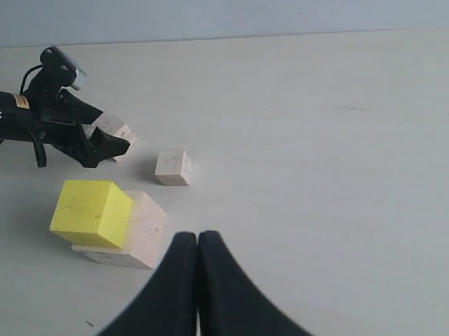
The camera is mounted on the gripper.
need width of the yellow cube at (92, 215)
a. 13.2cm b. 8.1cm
b. 8.1cm

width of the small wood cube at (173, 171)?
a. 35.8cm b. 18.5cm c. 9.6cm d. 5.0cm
d. 5.0cm

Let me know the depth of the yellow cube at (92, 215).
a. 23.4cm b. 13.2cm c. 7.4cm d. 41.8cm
d. 41.8cm

